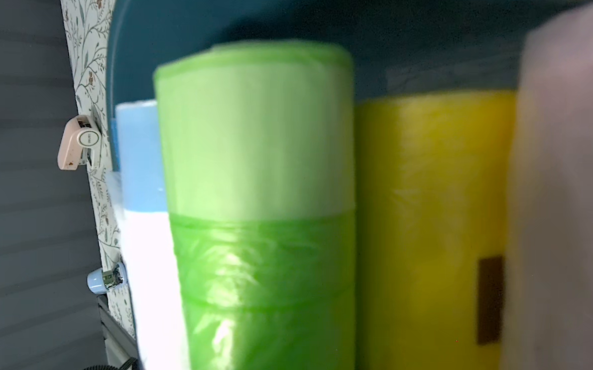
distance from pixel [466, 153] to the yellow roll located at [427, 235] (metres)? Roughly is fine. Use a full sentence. The estimated distance from the yellow roll located at [427, 235] to pixel [466, 153] is 0.02 metres.
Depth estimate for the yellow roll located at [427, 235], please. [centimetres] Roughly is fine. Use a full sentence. The distance from the camera to the yellow roll located at [427, 235] is 7 centimetres.
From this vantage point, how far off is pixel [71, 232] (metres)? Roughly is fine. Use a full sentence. The camera is separated from pixel [71, 232] by 0.53 metres.
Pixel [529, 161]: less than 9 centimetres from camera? yes
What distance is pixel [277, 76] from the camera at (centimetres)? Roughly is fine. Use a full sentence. The camera sees pixel [277, 76] at a depth of 6 centimetres.
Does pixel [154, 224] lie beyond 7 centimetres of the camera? yes
